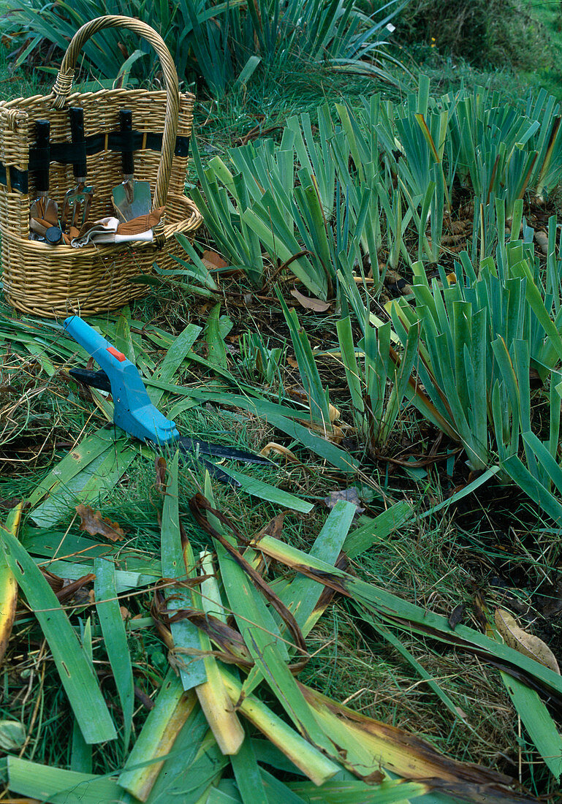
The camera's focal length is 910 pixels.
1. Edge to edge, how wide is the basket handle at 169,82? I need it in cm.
20 cm
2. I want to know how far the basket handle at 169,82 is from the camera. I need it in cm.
143 cm
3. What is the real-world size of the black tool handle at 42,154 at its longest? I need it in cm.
11 cm
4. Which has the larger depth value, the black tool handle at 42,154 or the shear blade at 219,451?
The black tool handle
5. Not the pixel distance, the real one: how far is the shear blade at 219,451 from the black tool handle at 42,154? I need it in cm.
58 cm
